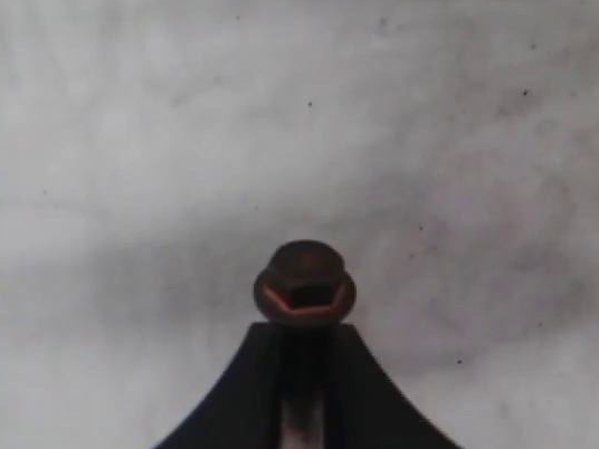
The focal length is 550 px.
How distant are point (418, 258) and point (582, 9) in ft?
0.230

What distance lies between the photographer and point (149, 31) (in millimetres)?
125

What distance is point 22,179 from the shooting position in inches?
5.21

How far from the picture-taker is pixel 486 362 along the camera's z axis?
0.154m

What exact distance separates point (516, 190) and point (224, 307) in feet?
0.265

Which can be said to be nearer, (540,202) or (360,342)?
(360,342)

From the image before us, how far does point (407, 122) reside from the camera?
0.439 feet

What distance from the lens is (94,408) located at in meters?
0.151

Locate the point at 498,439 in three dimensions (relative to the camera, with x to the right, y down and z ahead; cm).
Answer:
(5.7, 6.2, 16.2)

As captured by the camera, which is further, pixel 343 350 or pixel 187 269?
pixel 187 269

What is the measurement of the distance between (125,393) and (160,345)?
0.057 ft

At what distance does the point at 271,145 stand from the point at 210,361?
0.061m

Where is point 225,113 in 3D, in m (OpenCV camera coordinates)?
(-0.018, -0.026, 0.130)

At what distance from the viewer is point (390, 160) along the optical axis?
136mm

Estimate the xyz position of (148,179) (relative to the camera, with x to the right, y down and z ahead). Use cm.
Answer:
(-3.7, -1.1, 13.4)

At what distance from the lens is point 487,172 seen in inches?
5.47

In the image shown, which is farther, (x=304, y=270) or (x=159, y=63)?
(x=159, y=63)

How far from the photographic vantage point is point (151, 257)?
0.458 ft

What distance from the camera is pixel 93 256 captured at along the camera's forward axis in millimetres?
139

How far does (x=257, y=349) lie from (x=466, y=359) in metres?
0.076

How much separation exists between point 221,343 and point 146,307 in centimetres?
2.2
